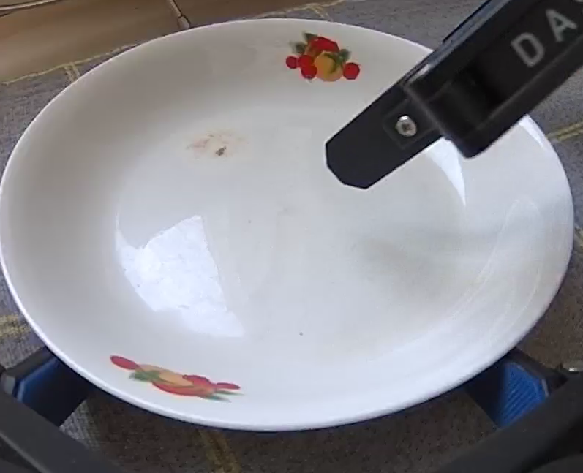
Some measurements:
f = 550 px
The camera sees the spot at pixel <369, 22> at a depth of 30.2 cm.
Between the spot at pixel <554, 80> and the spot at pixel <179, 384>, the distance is 10.5 cm.
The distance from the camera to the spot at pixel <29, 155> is 16.6 cm.
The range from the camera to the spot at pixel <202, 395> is 11.9 cm.
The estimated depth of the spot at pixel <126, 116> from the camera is 20.1 cm.
